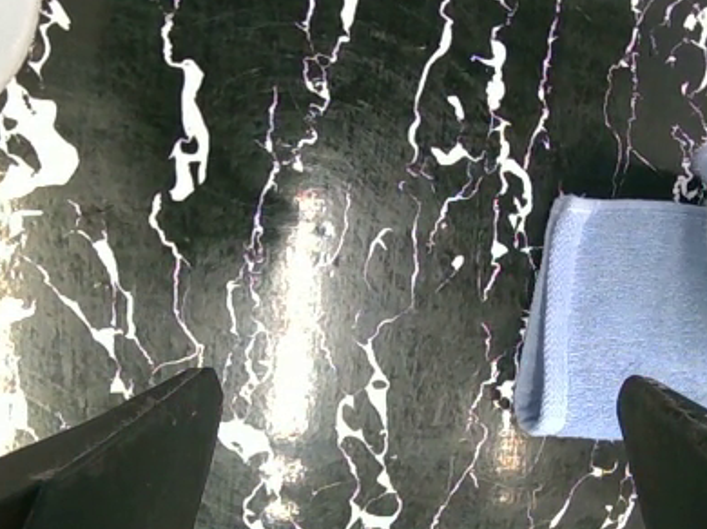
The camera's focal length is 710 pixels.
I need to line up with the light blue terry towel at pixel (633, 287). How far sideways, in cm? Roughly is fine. 10 centimetres to the right
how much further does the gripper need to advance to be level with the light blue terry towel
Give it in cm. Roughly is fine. Around 14 centimetres
